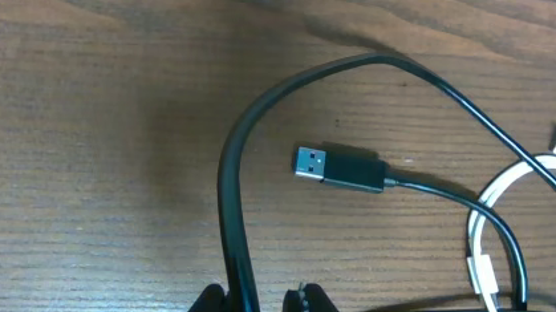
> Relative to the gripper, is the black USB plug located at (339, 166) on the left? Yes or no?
No.
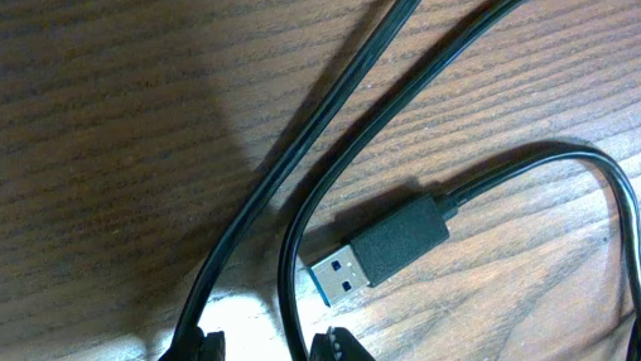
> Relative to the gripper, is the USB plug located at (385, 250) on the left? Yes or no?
No.
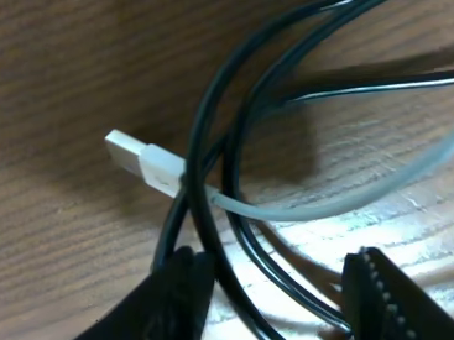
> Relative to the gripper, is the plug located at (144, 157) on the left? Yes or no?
Yes.
